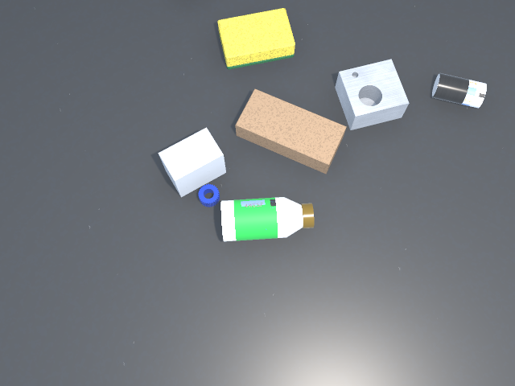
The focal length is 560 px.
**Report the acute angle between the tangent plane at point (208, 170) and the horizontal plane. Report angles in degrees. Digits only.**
90

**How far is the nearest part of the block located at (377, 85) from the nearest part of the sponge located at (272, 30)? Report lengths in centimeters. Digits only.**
7

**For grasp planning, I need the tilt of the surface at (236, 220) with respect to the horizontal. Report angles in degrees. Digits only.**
18

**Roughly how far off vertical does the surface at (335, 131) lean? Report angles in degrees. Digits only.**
90

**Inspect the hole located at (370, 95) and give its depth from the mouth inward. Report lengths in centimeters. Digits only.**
3

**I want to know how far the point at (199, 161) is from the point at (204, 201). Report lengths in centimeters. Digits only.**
6

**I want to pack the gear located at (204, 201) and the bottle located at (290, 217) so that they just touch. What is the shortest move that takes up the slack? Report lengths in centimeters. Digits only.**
1

